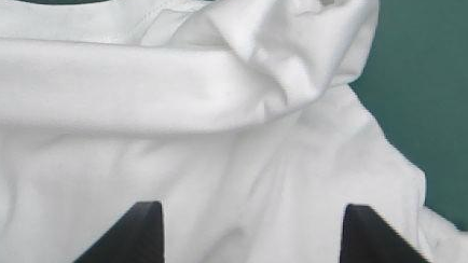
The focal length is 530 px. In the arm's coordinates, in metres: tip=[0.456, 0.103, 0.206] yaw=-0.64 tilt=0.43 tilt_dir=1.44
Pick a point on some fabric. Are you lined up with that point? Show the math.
Fabric: at (51, 115)
Spot straight below the gripper: (303, 179)
Offset right in the image ≈ -0.094 m
Offset up in the image ≈ 0.026 m
Image right, in the arm's axes = (cos(yaw), sin(yaw)) = (cos(-0.64), sin(-0.64)) = (0.802, -0.597)
Image up, in the arm's axes = (-sin(yaw), cos(yaw)) = (0.597, 0.802)
Move = offset right × image right + offset up × image up = -0.094 × (0.802, -0.597) + 0.026 × (0.597, 0.802) = (-0.060, 0.077) m
Goal = tip + move = (0.456, 0.103) + (-0.060, 0.077) = (0.396, 0.180) m
Distance to move = √((-0.060)² + 0.077²) = 0.098 m
Lined up (within 0.02 m)? 0.098 ≥ 0.02, so no
